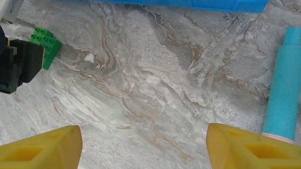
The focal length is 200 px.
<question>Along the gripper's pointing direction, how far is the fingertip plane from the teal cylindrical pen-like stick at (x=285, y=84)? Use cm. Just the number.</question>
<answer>15.0</answer>
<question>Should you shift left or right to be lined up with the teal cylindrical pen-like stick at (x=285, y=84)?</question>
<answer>right</answer>
